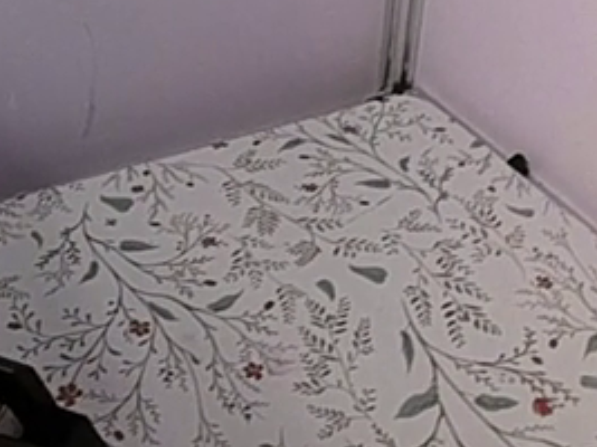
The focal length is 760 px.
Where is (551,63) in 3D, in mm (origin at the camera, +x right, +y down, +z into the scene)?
(235, -144, 668)

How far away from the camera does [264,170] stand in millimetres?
695

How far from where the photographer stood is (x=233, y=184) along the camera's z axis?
2.224 feet

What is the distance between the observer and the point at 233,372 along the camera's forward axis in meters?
0.514

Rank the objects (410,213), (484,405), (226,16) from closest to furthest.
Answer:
(484,405) → (410,213) → (226,16)

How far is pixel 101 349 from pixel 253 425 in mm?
124

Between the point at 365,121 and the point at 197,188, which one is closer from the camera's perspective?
the point at 197,188

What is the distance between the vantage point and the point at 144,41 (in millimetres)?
698

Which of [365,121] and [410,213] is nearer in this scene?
[410,213]

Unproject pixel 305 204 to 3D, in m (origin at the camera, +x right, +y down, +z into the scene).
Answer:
(0.006, -0.016, 0.661)

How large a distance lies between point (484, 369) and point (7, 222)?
405mm

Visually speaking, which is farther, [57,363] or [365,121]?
[365,121]

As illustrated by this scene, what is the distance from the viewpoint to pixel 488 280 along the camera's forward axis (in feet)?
1.958

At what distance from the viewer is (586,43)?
623 mm

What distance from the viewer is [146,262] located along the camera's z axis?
1.948 ft

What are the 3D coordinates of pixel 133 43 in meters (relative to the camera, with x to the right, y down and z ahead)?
(-0.156, -0.170, 0.694)

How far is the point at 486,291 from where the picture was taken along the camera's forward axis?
589 millimetres

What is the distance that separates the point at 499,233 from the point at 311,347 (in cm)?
21.0

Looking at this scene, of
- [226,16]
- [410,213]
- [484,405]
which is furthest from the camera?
[226,16]

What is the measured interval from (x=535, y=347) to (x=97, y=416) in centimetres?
31.5

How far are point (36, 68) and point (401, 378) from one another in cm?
42.1

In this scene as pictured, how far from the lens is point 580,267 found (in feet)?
2.019

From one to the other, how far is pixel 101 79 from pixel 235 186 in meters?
0.168
